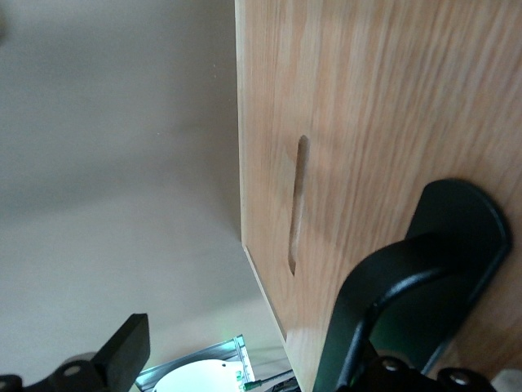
How big is the gap between the gripper tips and the top drawer at [366, 138]? Answer in inches. Round it. Answer: 4 in
Is the black bar handle at [424, 278] to your left, gripper-wise? Write 1 for yes and 0 for no. Answer: 0
Which vertical adjustment, up or down in the camera picture, aims the jaws straight at the black bar handle at [424, 278]? Answer: up
